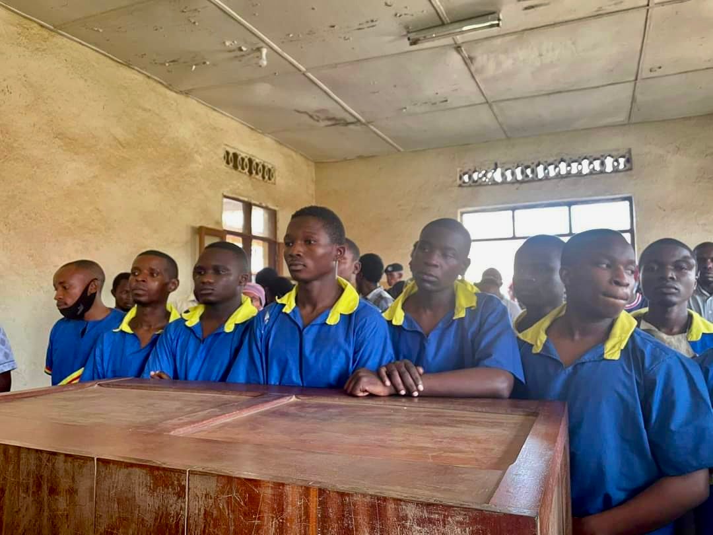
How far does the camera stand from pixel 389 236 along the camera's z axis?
6.70m

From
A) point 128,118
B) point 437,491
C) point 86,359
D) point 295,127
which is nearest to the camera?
point 437,491

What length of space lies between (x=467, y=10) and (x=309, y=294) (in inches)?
105

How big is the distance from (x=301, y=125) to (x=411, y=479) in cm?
545

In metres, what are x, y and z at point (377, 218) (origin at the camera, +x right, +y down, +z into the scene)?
(0.27, -0.64, 6.79)

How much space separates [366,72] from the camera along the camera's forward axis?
4402 mm

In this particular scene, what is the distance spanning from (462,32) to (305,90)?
164 centimetres

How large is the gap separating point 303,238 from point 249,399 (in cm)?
73

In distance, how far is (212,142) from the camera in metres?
5.17

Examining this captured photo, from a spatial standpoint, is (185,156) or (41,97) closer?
(41,97)

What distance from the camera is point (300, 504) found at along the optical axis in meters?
0.58

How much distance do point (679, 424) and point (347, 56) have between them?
3694 millimetres

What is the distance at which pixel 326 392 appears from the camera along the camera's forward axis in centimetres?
130

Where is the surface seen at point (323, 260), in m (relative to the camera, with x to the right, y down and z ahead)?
(-0.11, -0.02, 1.79)

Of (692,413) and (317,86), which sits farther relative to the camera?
(317,86)

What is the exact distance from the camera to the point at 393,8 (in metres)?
3.47

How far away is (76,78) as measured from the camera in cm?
383

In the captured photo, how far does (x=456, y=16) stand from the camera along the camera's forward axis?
11.7 ft

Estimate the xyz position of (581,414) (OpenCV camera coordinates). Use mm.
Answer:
(540, 353, 1245)

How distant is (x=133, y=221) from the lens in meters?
4.23

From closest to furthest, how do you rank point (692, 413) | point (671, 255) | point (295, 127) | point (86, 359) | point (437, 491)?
point (437, 491), point (692, 413), point (671, 255), point (86, 359), point (295, 127)

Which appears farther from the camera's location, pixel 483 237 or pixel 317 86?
pixel 483 237

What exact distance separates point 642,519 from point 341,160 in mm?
6273
